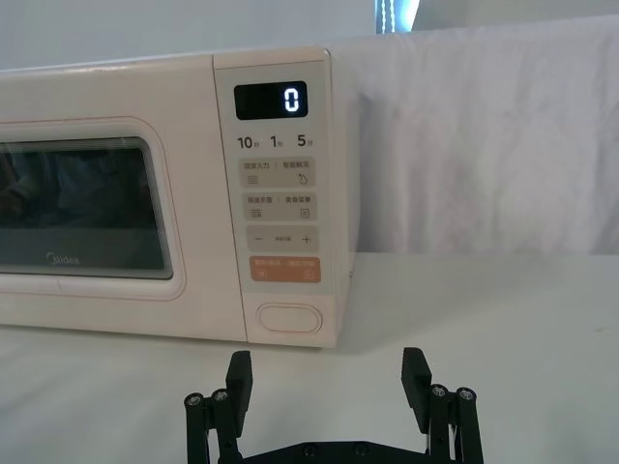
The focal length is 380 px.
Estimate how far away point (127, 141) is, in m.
0.299
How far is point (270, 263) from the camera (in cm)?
30.9
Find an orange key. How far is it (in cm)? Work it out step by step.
Pixel: (287, 270)
Edges: (250, 269), (319, 269)
Span in pixels = 319 - 250 = 69 px
Physical span ~ 5.7 cm
Depth = focal length * physical span / span in pixels = 380 * 5.7 / 69 = 31.4 cm
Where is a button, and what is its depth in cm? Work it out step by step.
Pixel: (287, 317)
Edges: (256, 318), (321, 318)
Span in pixels = 321 - 256 = 65 px
Physical span ~ 5.7 cm
Depth = focal length * physical span / span in pixels = 380 * 5.7 / 65 = 33.3 cm
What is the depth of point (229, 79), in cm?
26.5
